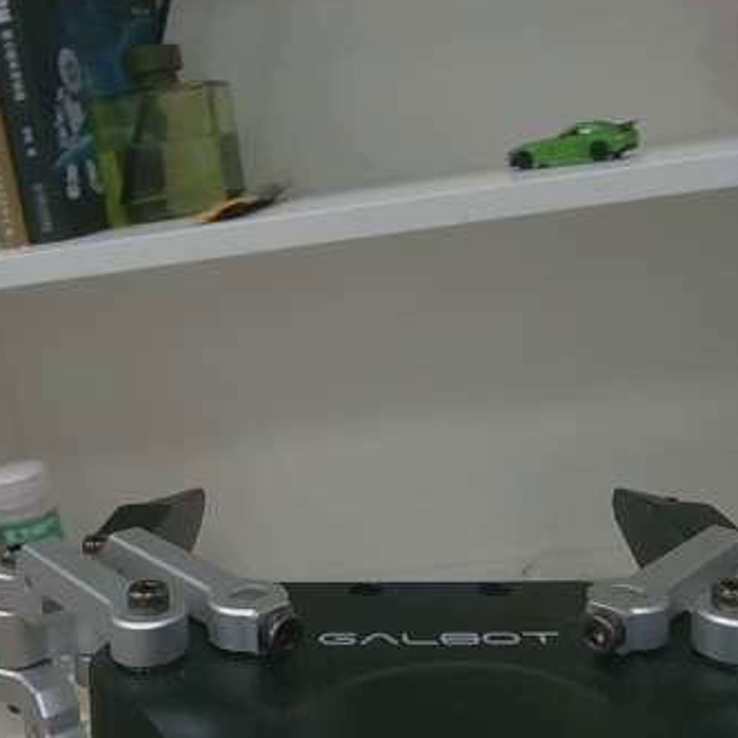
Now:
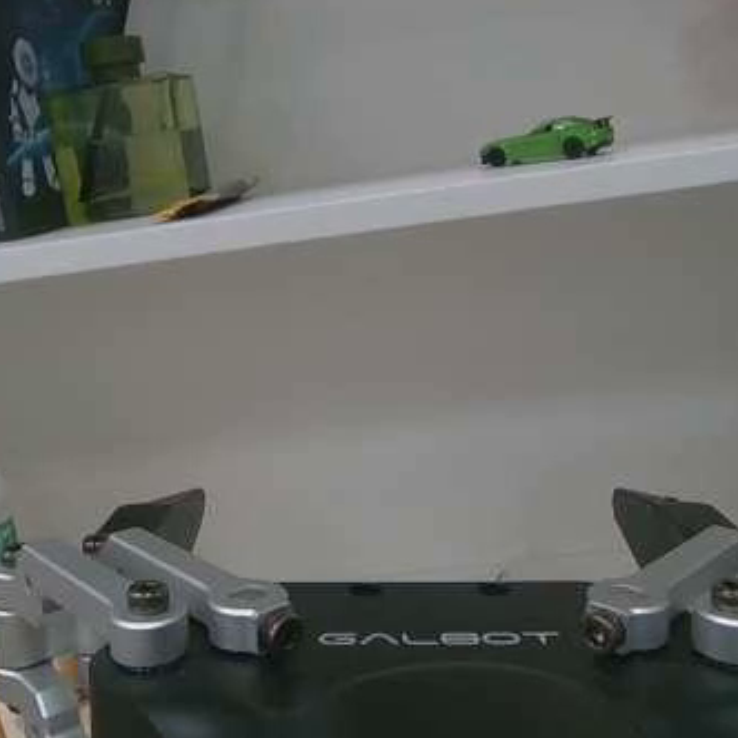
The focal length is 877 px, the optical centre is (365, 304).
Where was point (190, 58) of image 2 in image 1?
[226, 65]
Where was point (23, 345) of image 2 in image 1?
[61, 343]
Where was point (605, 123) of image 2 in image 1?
[630, 127]
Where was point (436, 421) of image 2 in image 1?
[463, 417]
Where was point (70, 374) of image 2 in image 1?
[106, 371]
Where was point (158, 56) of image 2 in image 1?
[195, 64]
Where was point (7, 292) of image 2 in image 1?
[47, 291]
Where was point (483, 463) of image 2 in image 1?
[508, 459]
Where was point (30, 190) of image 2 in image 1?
[74, 192]
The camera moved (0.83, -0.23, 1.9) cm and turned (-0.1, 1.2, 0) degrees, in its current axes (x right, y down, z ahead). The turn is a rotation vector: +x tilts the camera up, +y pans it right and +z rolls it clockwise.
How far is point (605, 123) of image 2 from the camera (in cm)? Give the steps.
Match in image 1: (630, 127)
Lens distortion: small
With the camera's turn undone = (630, 127) rotated by (0.1, -1.2, 0) degrees = (610, 126)
Shift in x = 610 - 605 = 5 px, too small to triangulate
Depth by eye ~ 52.8 cm
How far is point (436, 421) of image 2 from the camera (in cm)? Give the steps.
Match in image 1: (463, 417)
Lens distortion: small
With the camera's turn undone = (463, 417) rotated by (0.1, -1.2, 0) degrees = (444, 415)
Shift in x = 444 - 436 = 8 px, too small to triangulate
Depth by eye ~ 73.2 cm
